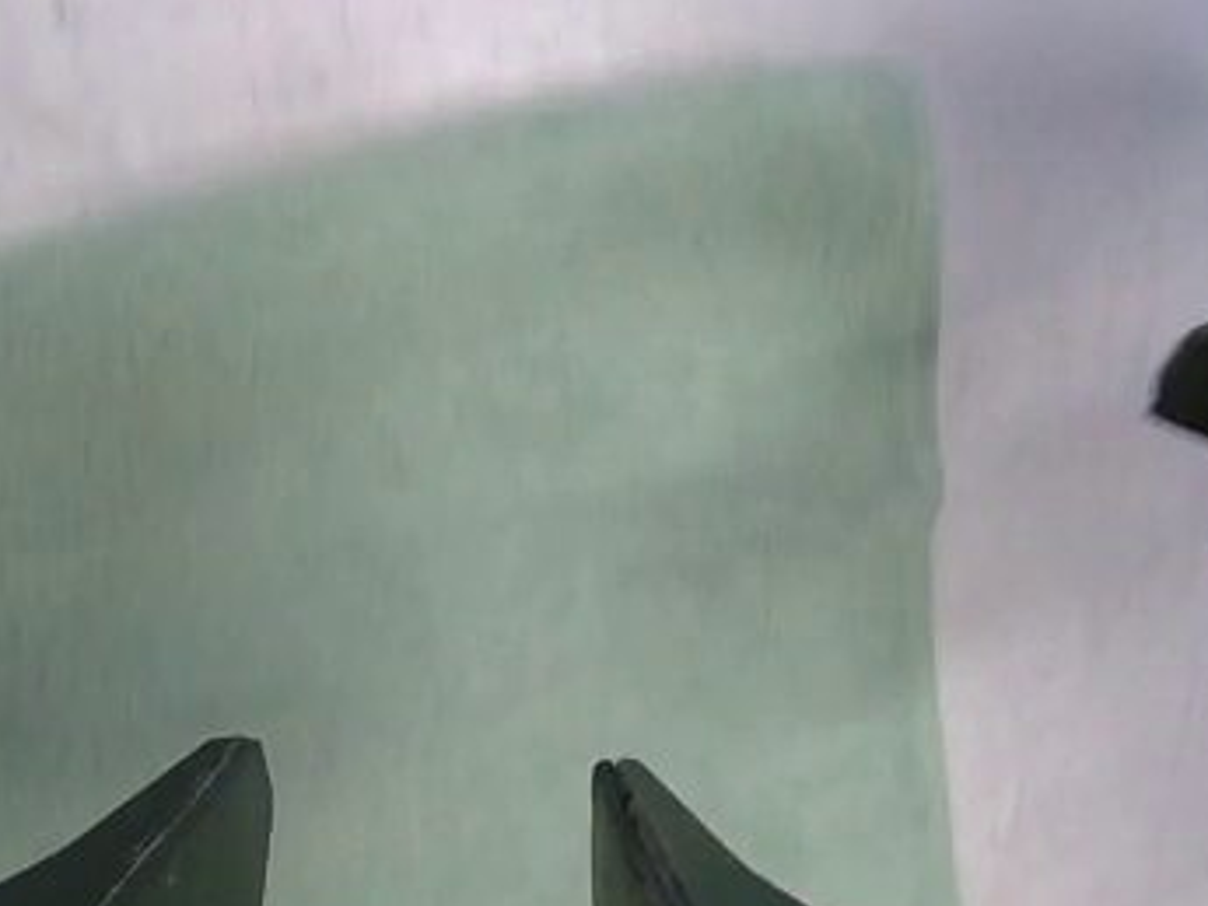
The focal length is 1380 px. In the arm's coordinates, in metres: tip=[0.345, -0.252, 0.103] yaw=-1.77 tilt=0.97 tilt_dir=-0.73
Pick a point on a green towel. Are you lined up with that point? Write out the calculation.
Green towel: at (470, 459)
Spot straight below the gripper: (114, 684)
Gap right in the image ≈ 0.068 m
Gap up in the image ≈ 0.036 m
Image right, in the arm's axes = (cos(yaw), sin(yaw)) = (cos(-1.77), sin(-1.77)) = (-0.198, -0.980)
Image up, in the arm's axes = (-sin(yaw), cos(yaw)) = (0.980, -0.198)
Move = gap right * image right + gap up * image up = 0.068 * (-0.198, -0.980) + 0.036 * (0.980, -0.198) = (0.022, -0.074) m
Target = tip + move = (0.345, -0.252) + (0.022, -0.074) = (0.367, -0.326) m
Distance to move = sqrt(0.022^2 + (-0.074)^2) = 0.077 m
Lined up (within 0.02 m)? 0.077 >= 0.02, so no
